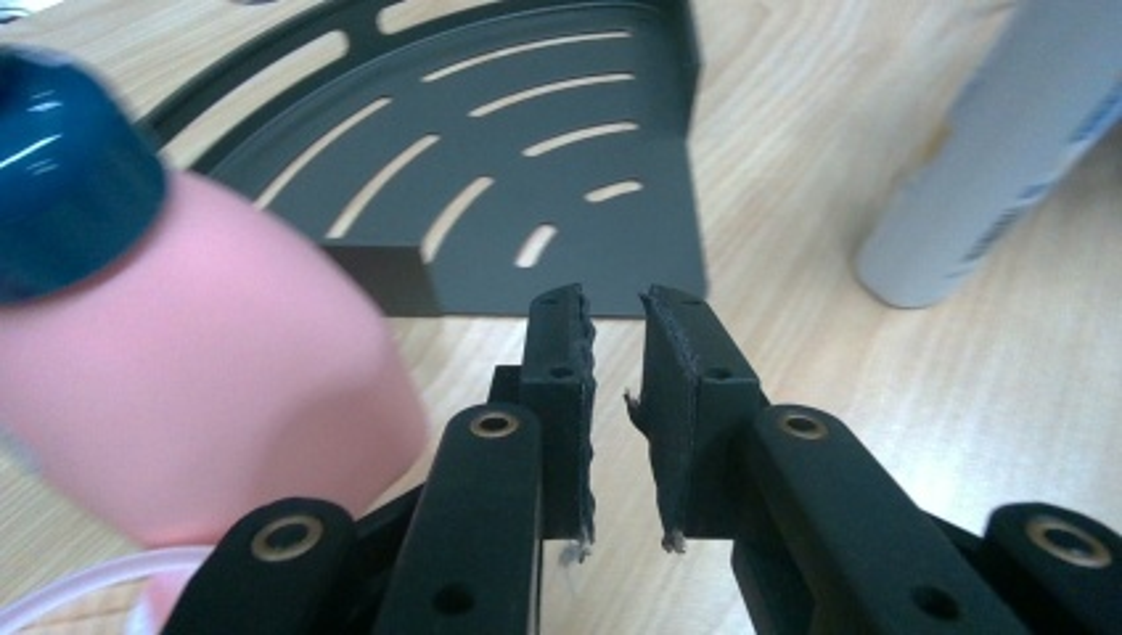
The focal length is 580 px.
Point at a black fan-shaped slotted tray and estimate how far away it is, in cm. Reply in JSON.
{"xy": [530, 160], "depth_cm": 26.1}
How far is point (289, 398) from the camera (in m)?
0.120
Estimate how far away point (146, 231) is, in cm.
9.9
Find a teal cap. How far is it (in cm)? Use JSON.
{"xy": [67, 183], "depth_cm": 8.5}
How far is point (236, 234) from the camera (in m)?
0.113
